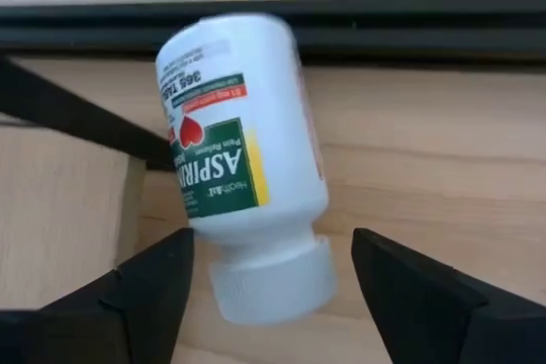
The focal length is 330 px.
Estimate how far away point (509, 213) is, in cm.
12.5
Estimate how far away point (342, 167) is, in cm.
14.1
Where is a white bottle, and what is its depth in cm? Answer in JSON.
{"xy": [243, 137], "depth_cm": 9.4}
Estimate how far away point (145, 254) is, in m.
0.083
